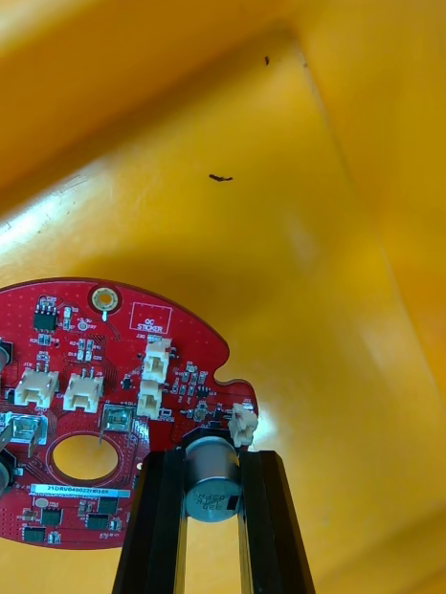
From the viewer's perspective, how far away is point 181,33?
0.285 ft

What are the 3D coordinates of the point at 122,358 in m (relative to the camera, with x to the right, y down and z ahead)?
(-0.027, 0.016, 0.101)

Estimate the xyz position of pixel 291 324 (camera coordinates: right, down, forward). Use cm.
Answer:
(2.6, 1.1, 14.6)

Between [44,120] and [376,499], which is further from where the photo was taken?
[376,499]

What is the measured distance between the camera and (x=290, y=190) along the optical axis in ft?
0.426

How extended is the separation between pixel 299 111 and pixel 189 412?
0.101 metres

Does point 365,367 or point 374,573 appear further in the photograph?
point 374,573

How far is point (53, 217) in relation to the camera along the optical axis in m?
0.121

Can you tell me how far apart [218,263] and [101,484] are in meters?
0.080

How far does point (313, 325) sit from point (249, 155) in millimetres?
68

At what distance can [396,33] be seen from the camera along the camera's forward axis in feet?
0.272

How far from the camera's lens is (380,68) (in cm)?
9.3

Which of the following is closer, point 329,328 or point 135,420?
point 135,420

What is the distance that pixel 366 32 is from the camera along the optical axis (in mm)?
90

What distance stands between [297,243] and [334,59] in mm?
58

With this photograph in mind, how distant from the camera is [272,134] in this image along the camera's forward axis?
4.84 inches

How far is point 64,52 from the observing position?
0.223 feet

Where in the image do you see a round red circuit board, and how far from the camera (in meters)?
(100, 390), 0.101 meters
